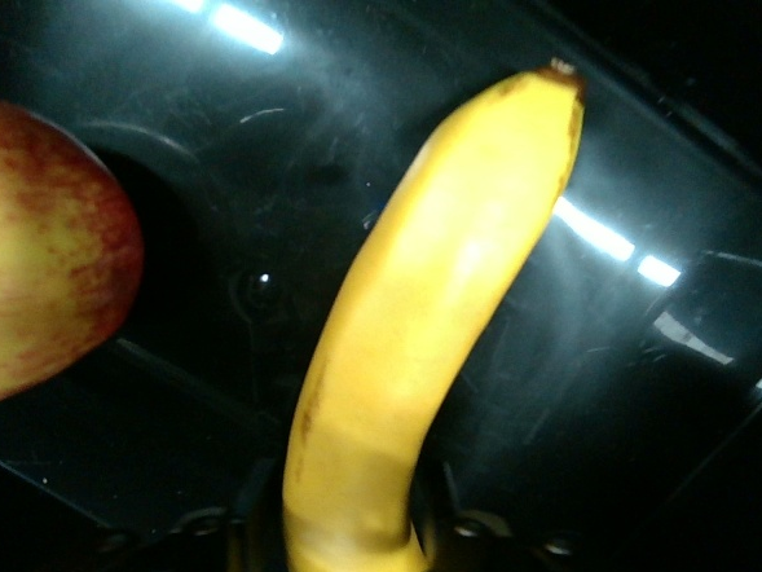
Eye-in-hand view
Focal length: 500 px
The long yellow banana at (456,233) lies to the gripper's right.
Lining my fingers up with the apple takes a sideways move of 0.056 m left.
Seen from the camera, the long yellow banana lies at a depth of 0.109 m.
In the tool frame, the up-or-down offset from the tool line to the long yellow banana is 0.085 m up.
